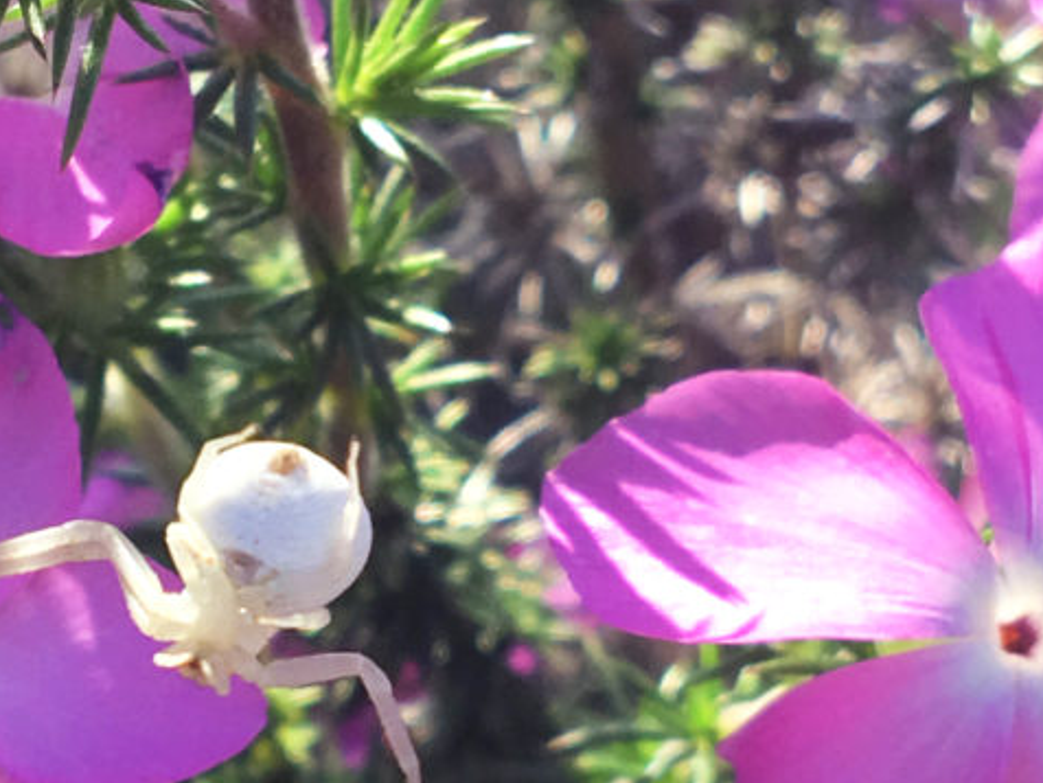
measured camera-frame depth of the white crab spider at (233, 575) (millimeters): 109
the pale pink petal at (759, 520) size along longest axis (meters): 0.017
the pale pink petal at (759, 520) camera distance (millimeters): 127
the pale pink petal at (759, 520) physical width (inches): 0.4
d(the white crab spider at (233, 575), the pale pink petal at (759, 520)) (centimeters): 2.6
